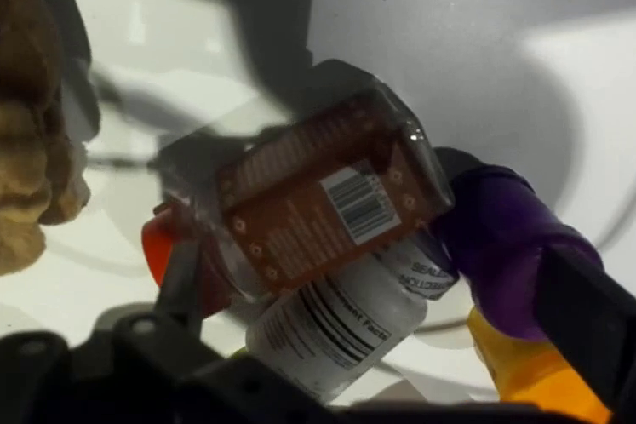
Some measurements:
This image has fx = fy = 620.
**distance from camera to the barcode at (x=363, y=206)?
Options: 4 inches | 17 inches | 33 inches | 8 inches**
8 inches

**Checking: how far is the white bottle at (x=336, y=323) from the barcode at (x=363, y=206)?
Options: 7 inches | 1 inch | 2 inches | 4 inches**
2 inches

